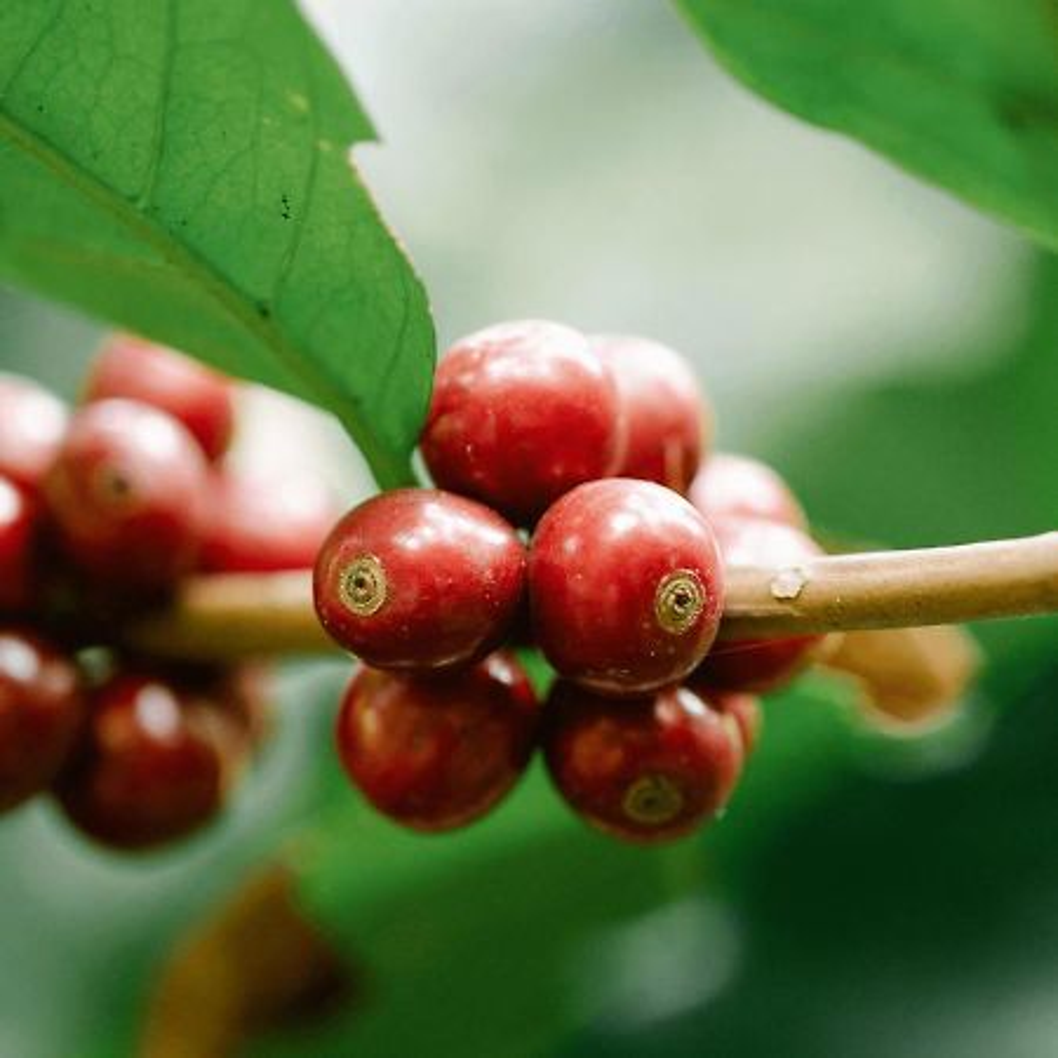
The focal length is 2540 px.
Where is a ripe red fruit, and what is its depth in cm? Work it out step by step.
Position in the image: (624, 586)
Endpoints: (614, 478), (635, 692)
Size in pixels = √((635 − 614)² + (692 − 478)²) = 215 px
Actual size ≈ 1.4 cm
Depth = focal length × actual size ÷ size in pixels = 2540 × 1.4 ÷ 215 = 16.5 cm
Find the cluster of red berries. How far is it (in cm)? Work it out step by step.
Position in the image: (565, 581)
Endpoints: (476, 817), (621, 342)
Size in pixels = √((621 − 476)² + (817 − 342)²) = 497 px
Actual size ≈ 3.4 cm
Depth = focal length × actual size ÷ size in pixels = 2540 × 3.4 ÷ 497 = 17.4 cm
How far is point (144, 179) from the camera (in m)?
0.171
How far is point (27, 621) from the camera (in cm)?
20.1
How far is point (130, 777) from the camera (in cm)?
20.3
